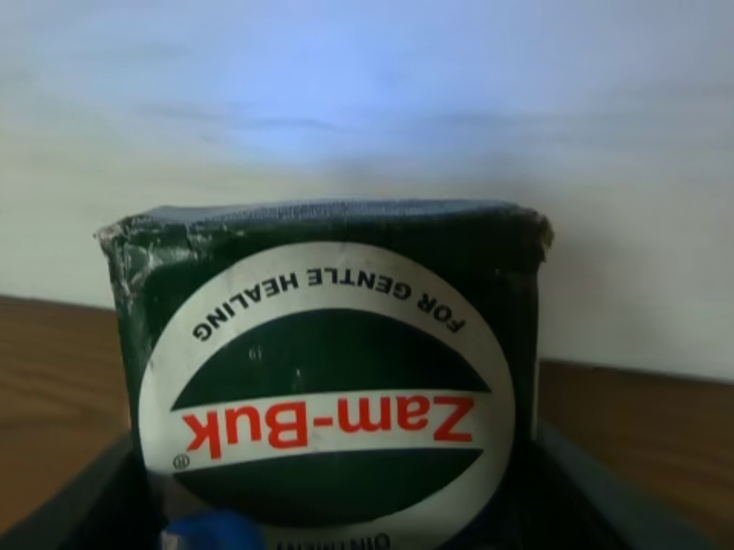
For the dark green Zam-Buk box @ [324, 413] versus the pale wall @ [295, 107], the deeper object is the pale wall.
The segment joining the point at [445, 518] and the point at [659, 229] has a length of fifteen centimetres.
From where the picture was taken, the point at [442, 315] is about seven centimetres away.
